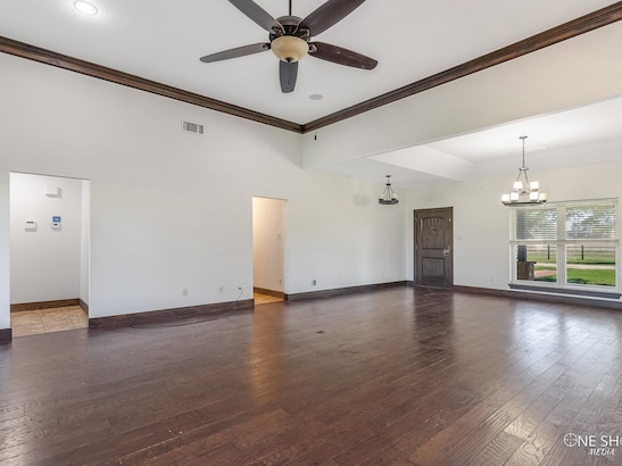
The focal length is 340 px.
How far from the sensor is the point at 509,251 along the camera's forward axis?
825cm

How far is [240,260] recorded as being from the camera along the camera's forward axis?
20.4 feet

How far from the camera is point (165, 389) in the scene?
2814 millimetres

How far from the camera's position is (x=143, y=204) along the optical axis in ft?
16.6

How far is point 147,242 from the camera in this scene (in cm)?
509

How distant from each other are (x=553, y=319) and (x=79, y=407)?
21.8ft

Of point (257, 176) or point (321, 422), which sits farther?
point (257, 176)

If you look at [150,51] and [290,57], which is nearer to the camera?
[290,57]

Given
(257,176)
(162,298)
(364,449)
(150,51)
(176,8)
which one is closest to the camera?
(364,449)

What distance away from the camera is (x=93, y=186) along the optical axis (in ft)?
15.1

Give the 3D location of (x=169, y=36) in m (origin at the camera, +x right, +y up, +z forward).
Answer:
(-1.67, 2.31, 3.86)

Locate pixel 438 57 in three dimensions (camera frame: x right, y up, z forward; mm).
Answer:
(1609, 2240, 4388)

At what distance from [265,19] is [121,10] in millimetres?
1917

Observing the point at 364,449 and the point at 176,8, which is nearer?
the point at 364,449

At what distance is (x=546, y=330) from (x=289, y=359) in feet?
12.9

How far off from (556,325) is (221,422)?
5366 mm

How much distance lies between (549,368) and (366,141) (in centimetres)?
405

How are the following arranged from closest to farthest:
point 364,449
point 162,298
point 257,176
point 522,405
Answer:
point 364,449 < point 522,405 < point 162,298 < point 257,176

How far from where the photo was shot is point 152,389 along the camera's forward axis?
2807 mm

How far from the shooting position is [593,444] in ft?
7.29

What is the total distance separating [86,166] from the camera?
4560 millimetres

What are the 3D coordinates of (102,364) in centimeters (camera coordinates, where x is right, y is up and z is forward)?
(-215, -135, 335)

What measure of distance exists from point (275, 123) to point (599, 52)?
4.75m
